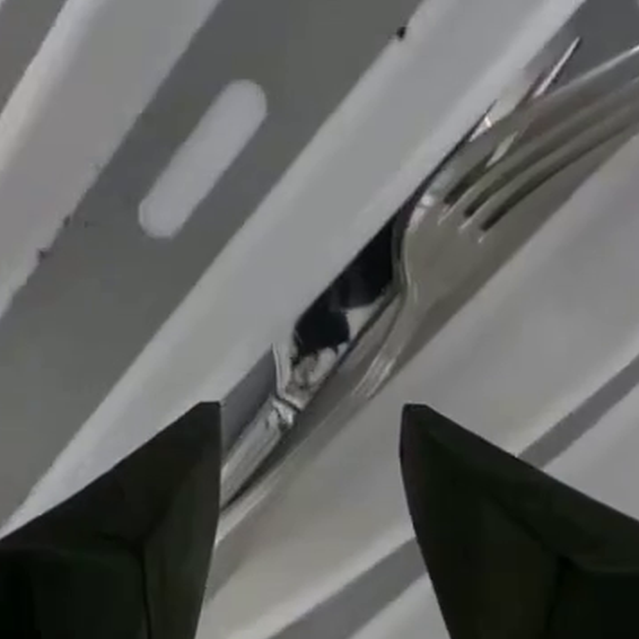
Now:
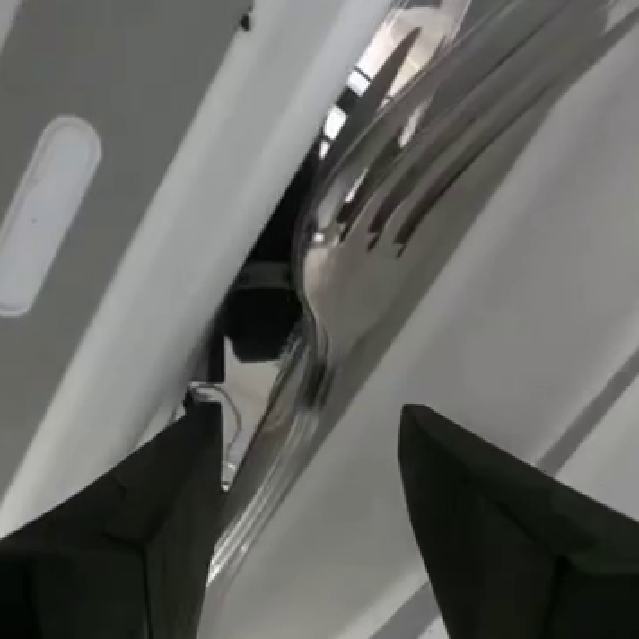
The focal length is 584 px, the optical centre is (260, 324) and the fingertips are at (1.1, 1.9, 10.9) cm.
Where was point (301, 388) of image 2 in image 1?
[381, 336]
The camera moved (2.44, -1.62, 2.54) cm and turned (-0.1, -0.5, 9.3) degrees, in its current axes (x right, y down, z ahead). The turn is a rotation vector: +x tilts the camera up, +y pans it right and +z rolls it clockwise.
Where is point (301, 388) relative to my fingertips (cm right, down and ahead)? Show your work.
In image 1: (381, 336)
Lens distortion: small
With the camera's turn undone = (381, 336) rotated by (0.1, 0.5, -9.3) degrees = (387, 315)
Shift in x = 387 - 301 = 86 px
Pixels from centre = 387 - 260 = 127 px
Depth = (focal length · move right - pixels from centre · move ahead) / shift = (584 · 2.44 - 127 · 2.54) / 86 = (1424.96 - 322.58) / 86 = 1102.38 / 86 = 12.8 cm
Right of the camera = (x - centre x) · depth / focal length = (301 - 260) · 12.8 / 584 = 0.9 cm
Down from the camera = (y - centre y) · depth / focal length = (388 - 324) · 12.8 / 584 = 1.4 cm
Offset = (right, down, depth) - fingertips = (0.9, 1.4, 12.8) - (1.1, 1.9, 10.9) = (-0.2, -0.5, 1.9) cm
Between the fingers? no
